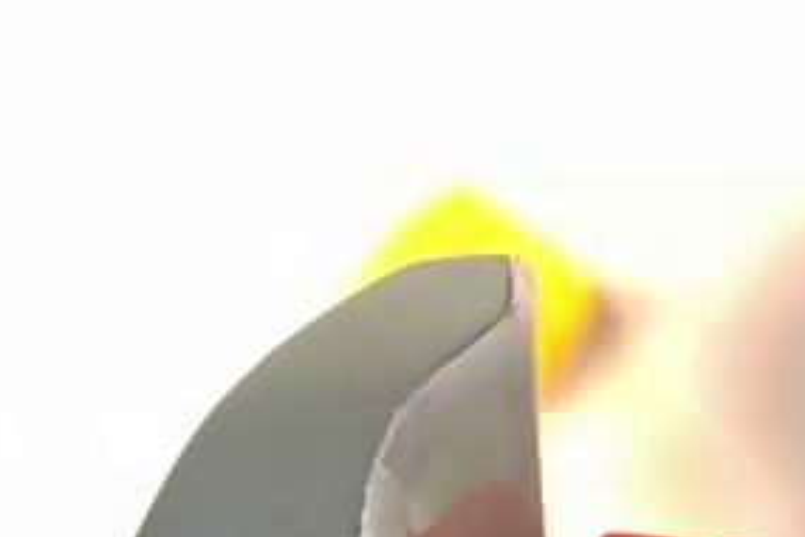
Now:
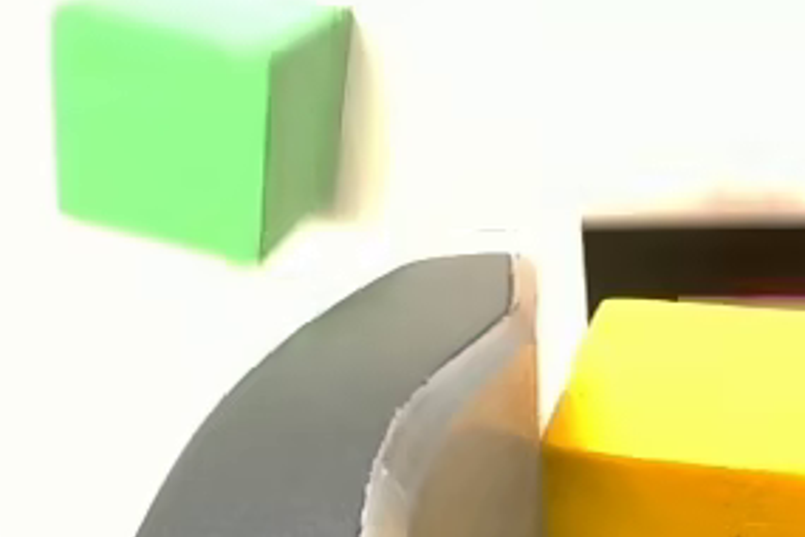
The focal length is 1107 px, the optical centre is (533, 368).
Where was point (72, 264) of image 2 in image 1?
out of view
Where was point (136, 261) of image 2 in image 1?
out of view
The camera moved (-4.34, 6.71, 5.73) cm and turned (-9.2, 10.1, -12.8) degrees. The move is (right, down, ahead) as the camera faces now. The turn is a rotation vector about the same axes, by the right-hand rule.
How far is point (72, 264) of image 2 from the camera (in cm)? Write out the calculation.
In image 1: out of view, so can't triangulate
Depth by eye: about 25.2 cm
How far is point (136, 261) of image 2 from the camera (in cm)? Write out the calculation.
In image 1: out of view, so can't triangulate
Depth by eye: about 24.9 cm
